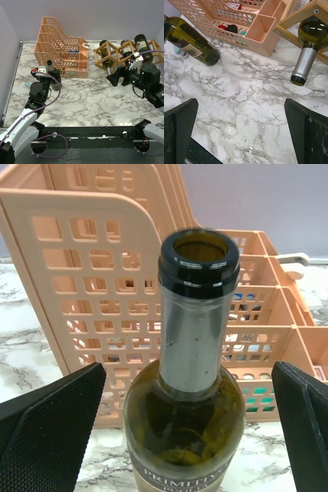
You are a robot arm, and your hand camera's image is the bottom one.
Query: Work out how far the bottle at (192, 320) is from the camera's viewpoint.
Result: 10.6 centimeters
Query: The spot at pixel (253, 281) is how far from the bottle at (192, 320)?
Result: 42.3 centimeters
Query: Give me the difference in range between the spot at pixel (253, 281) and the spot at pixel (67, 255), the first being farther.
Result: 29.6 centimeters
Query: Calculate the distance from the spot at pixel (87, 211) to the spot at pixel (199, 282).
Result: 10.9 centimeters
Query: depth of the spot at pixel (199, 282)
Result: 9.4 centimeters
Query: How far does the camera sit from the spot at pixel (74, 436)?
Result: 11.9 centimeters
